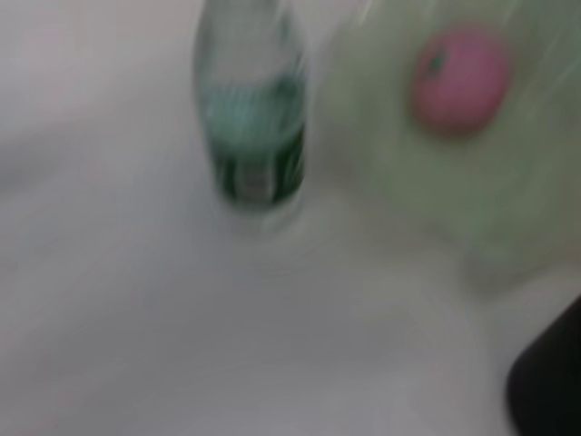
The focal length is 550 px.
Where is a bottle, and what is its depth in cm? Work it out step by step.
Location: (253, 135)
Endpoints: (197, 106), (306, 106)
Size in pixels = 306 - 197 = 109 px
Physical size ≈ 5.7 cm
Depth = focal length × physical size / size in pixels = 550 × 5.7 / 109 = 28.8 cm
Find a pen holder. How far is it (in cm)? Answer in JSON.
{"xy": [550, 381], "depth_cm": 25.6}
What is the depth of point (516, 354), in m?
0.32
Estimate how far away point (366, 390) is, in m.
0.31
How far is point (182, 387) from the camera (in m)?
0.32
